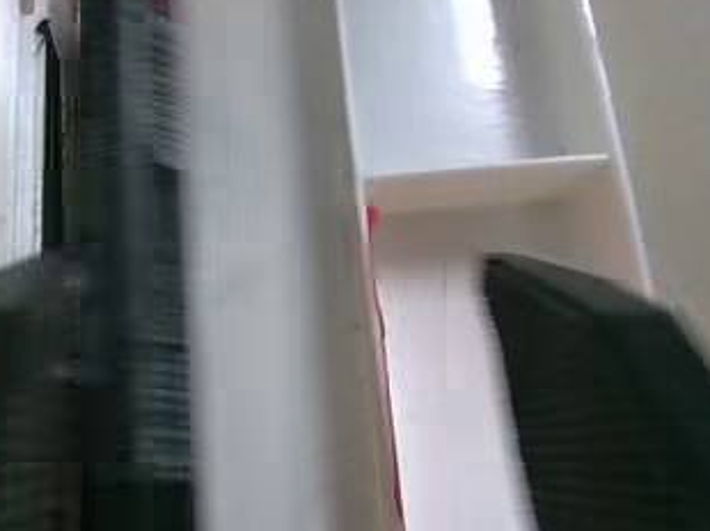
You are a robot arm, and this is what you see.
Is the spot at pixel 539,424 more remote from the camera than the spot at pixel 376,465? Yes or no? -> No.
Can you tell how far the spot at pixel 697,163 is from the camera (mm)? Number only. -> 151
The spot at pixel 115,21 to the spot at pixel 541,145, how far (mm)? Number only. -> 72
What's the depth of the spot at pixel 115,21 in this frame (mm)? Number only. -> 141
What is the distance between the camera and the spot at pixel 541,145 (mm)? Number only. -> 150
